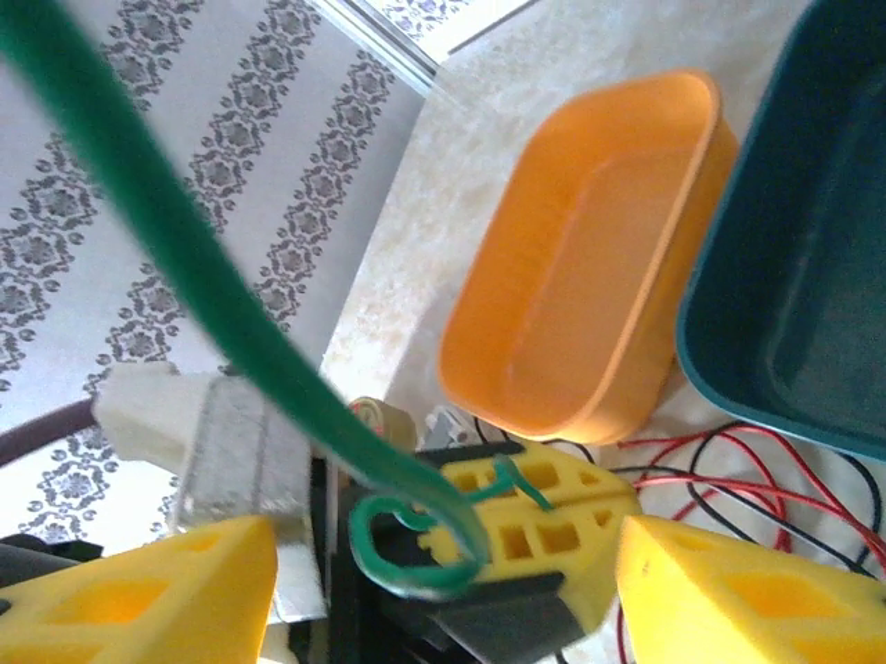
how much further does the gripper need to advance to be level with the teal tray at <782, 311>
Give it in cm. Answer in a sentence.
Measured along the approach axis, the fingertips are short of the teal tray at <782, 311> by 19.7 centimetres.
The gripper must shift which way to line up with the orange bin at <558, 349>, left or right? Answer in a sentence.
With respect to the fingers, the orange bin at <558, 349> is located on the right.
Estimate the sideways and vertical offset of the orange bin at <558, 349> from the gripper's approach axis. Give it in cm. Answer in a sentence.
The in-plane displacement from the gripper axis to the orange bin at <558, 349> amounts to 8.6 centimetres to the right and 11.2 centimetres down.
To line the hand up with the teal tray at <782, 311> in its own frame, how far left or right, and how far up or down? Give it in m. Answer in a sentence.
The alignment correction needed for the teal tray at <782, 311> in the end effector's frame is 0.182 metres to the right and 0.041 metres down.
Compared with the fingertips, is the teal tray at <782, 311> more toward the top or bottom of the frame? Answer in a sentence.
The teal tray at <782, 311> is nearer the top of the frame than the fingertips.
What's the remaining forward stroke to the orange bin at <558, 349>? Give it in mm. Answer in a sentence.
Counting only the direction the gripper points, the orange bin at <558, 349> is ahead of the jaw tips by 292 millimetres.
